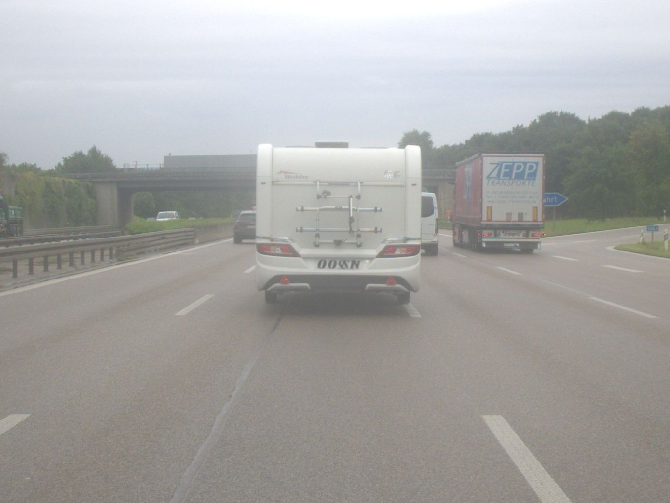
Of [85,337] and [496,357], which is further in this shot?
[85,337]

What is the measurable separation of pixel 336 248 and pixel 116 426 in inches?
457

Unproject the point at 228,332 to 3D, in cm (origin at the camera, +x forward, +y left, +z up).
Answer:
(2060, 132, -100)

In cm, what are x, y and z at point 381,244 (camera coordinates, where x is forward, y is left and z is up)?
(2314, -65, 10)

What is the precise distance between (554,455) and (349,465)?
4.51 ft

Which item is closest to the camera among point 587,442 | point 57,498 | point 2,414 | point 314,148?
point 57,498

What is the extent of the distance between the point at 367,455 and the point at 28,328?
11.2 meters

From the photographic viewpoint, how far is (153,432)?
11427mm

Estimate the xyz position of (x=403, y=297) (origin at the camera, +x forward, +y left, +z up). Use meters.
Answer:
(23.46, -0.98, -0.64)

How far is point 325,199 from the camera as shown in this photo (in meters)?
23.1

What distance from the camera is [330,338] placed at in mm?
19847

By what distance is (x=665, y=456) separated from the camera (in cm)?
1028

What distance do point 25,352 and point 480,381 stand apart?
17.5 feet

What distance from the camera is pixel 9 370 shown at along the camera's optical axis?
612 inches

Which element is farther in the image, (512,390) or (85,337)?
(85,337)

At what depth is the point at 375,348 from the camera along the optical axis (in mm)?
18671

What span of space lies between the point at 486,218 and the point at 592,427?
189 ft

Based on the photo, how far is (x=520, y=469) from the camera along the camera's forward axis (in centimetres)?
985

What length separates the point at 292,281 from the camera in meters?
22.8

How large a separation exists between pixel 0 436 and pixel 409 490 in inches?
130

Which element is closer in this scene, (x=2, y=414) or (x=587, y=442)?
(x=587, y=442)

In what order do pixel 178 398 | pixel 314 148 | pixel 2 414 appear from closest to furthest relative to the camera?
1. pixel 2 414
2. pixel 178 398
3. pixel 314 148

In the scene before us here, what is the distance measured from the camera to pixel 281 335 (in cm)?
2022
